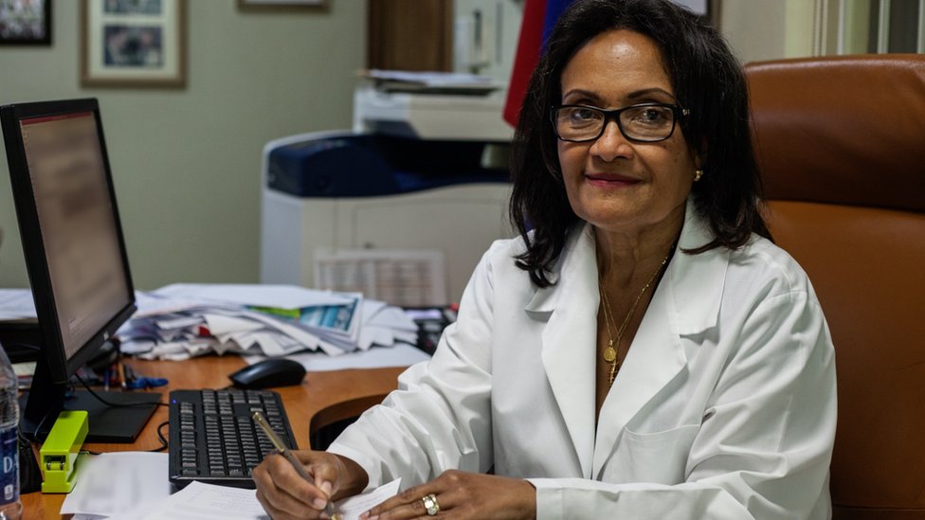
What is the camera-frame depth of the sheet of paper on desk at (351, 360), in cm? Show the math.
Edge pixels: (296, 360), (428, 354)
Actual size across the line of sight ≈ 25.2 cm
Apparent size = √((428 - 296)² + (360 - 354)²) = 132 px
Focal length ≈ 1050 px
Distance from the camera = focal length × actual size / apparent size = 1050 × 25.2 / 132 = 200.5 cm
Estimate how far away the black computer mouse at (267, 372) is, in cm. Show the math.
Edge pixels: (228, 378), (306, 370)
Actual size across the line of sight ≈ 13.4 cm
Apparent size = √((306 - 228)² + (378 - 370)²) = 78 px
Distance from the camera = focal length × actual size / apparent size = 1050 × 13.4 / 78 = 180.4 cm
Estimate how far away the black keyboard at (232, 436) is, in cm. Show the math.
Edge pixels: (168, 438), (295, 438)
Actual size across the line of sight ≈ 17.5 cm
Apparent size = 295 - 168 = 127 px
Distance from the camera = focal length × actual size / apparent size = 1050 × 17.5 / 127 = 144.7 cm
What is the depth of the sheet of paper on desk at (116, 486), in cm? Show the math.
Edge pixels: (62, 503), (171, 491)
Actual size across the line of sight ≈ 13.4 cm
Apparent size = √((171 - 62)² + (503 - 491)²) = 110 px
Distance from the camera = focal length × actual size / apparent size = 1050 × 13.4 / 110 = 127.9 cm
